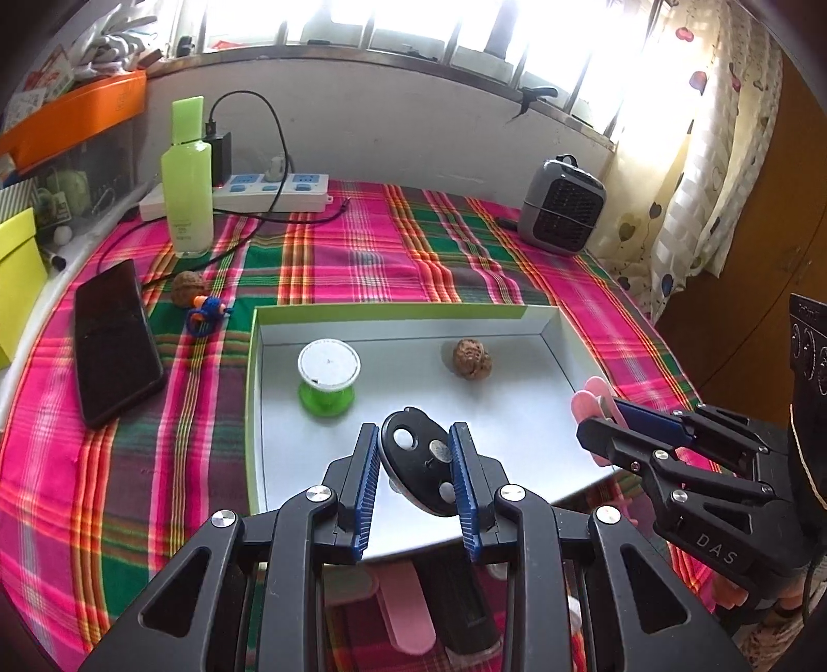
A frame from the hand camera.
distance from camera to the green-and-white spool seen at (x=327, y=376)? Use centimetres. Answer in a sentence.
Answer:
The green-and-white spool seen at (x=327, y=376) lies at roughly 16.0 cm from the camera.
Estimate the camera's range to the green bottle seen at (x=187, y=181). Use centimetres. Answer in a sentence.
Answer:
The estimated depth of the green bottle seen at (x=187, y=181) from the camera is 19.1 cm.
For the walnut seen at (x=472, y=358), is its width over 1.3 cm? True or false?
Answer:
True
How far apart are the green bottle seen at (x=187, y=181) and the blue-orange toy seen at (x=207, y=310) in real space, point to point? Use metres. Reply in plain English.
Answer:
Straight-line distance, the green bottle seen at (x=187, y=181) to the blue-orange toy seen at (x=207, y=310): 0.125 m.
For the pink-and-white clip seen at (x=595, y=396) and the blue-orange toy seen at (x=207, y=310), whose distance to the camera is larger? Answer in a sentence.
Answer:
As for the pink-and-white clip seen at (x=595, y=396) and the blue-orange toy seen at (x=207, y=310), the farther away is the blue-orange toy.
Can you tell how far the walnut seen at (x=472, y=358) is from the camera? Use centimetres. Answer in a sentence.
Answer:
The walnut seen at (x=472, y=358) has a depth from the camera of 20.7 cm.
